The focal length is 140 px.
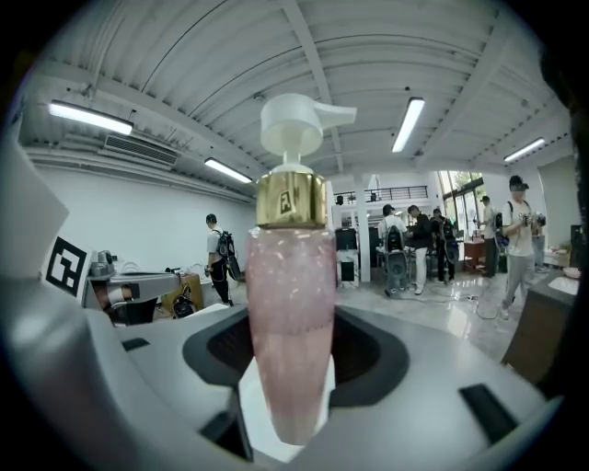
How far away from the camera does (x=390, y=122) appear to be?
5.243ft

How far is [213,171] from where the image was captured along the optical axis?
9.362 feet

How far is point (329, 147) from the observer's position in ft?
8.021

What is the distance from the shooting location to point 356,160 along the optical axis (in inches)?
115.15

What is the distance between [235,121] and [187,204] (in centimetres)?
224.1

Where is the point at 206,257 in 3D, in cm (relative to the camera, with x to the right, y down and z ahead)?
(-228.7, 54.4, 316.6)

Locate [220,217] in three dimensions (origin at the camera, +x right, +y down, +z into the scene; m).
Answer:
(-2.142, -0.518, 3.621)

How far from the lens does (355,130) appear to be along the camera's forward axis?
6.243 ft

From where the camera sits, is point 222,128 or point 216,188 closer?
point 222,128

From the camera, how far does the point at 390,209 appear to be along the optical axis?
224.1 cm

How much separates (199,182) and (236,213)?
1693 millimetres

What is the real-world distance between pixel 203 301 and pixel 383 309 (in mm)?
3227

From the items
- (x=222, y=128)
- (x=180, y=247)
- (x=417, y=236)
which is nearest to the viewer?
(x=222, y=128)

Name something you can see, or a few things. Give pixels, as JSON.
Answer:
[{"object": "upright pink pump bottle", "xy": [290, 314]}]

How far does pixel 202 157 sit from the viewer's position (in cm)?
219.1

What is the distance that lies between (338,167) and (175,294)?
429.8 centimetres

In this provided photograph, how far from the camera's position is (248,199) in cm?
416.0

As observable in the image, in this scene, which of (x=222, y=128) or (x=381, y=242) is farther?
(x=381, y=242)
